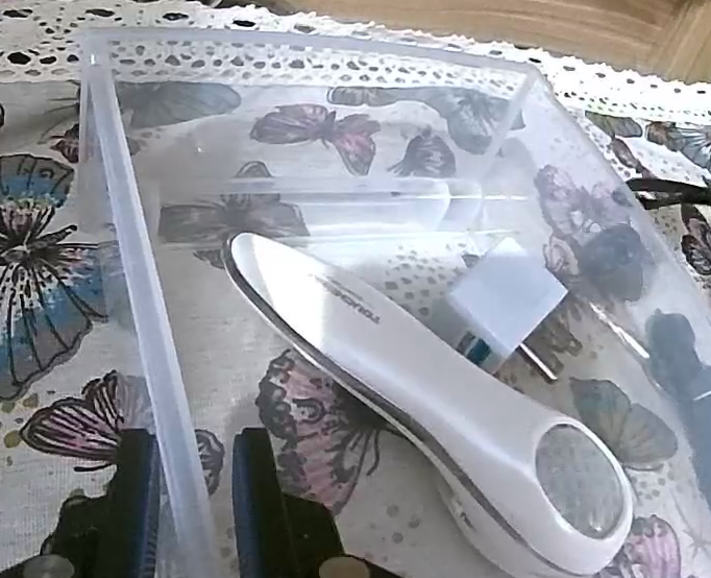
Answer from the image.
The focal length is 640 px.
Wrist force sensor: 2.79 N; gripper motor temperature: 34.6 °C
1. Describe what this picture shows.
A clear plastic container holding a white handheld device and a small white plug adapter sits on a butterfly-patterned cloth with a lace edge, with dark gripper fingers in the foreground.
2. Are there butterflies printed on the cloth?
Yes, the cloth is printed with butterflies.
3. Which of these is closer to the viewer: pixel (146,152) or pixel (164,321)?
pixel (164,321)
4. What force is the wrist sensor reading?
2.79 N
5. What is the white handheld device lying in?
A clear plastic container
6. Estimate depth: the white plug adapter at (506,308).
20.0 cm
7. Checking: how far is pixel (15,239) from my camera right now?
19.0 cm
